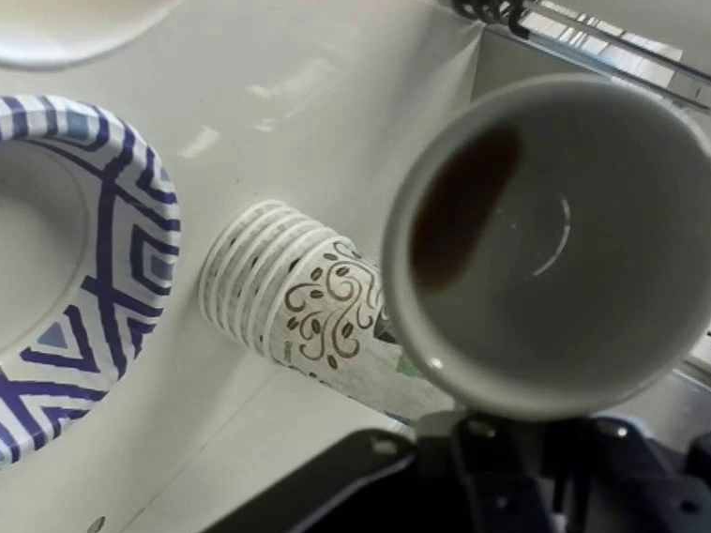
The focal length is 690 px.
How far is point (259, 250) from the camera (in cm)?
38.3
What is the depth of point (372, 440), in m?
0.13
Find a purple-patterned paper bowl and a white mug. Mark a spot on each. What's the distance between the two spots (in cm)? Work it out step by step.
Purple-patterned paper bowl: pixel (143, 233), depth ≈ 29.1 cm
White mug: pixel (597, 251), depth ≈ 15.2 cm
Offset in the image plane ≈ 15.0 cm
Depth offset = 29.1 - 15.2 = 13.9 cm
Straight-line distance = √(offset in the image plane² + depth offset²) = √(15.0² + 13.9²) = 20.5 cm
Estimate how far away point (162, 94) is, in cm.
30.0
